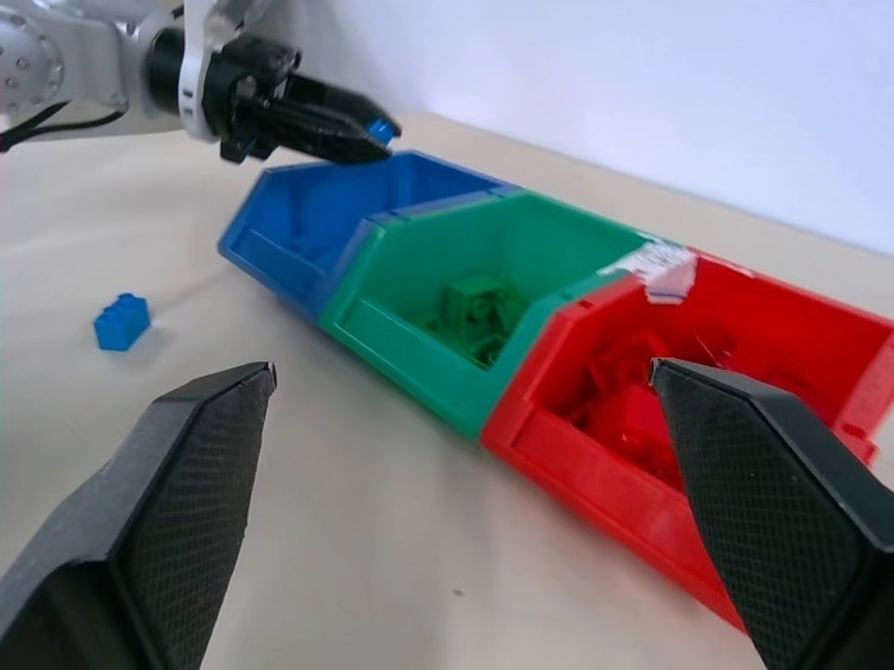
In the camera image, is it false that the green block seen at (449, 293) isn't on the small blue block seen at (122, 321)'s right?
yes

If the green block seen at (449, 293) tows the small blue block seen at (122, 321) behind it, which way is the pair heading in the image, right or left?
right

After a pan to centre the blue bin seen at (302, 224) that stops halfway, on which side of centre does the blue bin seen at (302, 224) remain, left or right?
left

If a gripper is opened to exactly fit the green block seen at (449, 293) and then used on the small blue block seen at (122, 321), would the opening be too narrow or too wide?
too wide

